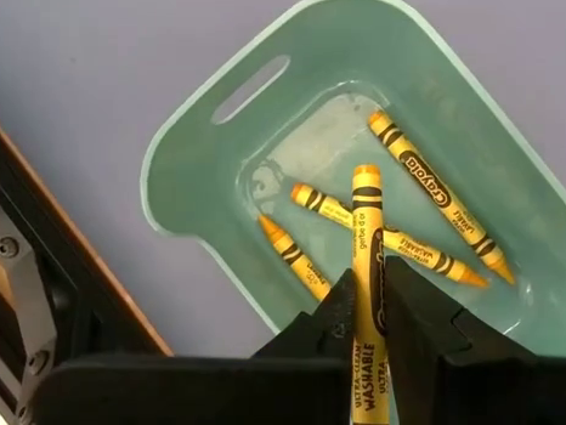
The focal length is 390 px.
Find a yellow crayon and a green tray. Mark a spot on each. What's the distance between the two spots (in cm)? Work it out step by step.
Yellow crayon: pixel (383, 126), depth ≈ 16.8 cm
Green tray: pixel (351, 56), depth ≈ 15.7 cm
Difference in the image plane ≈ 3.0 cm
Depth difference = 16.8 − 15.7 = 1.1 cm
Total distance = √(difference in the image plane² + depth difference²) = √(3.0² + 1.1²) = 3.2 cm
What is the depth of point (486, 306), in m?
0.179
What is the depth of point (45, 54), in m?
0.189
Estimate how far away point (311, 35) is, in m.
0.132
